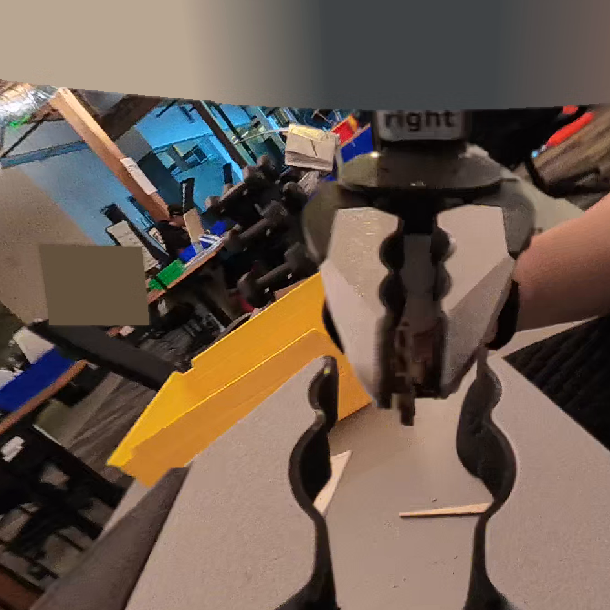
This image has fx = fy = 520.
(1) Has the spot at (348, 521) got more than 80 cm of space between it and the camera?
Solution: No
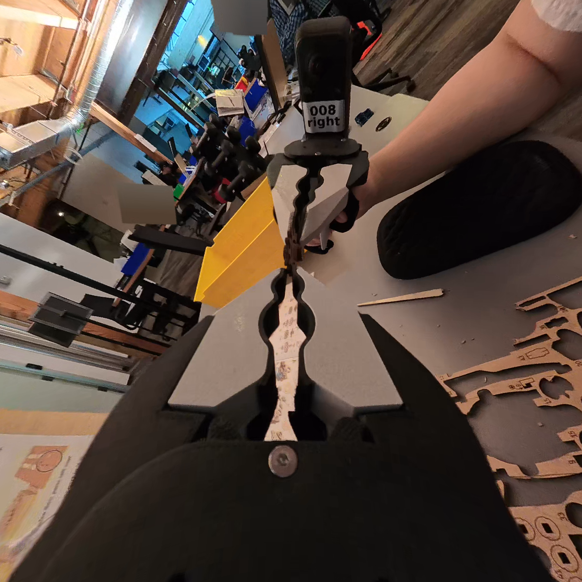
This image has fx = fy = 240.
(2) Has the spot at (342, 360) got more than 4 cm of space between it and the camera?
Solution: Yes
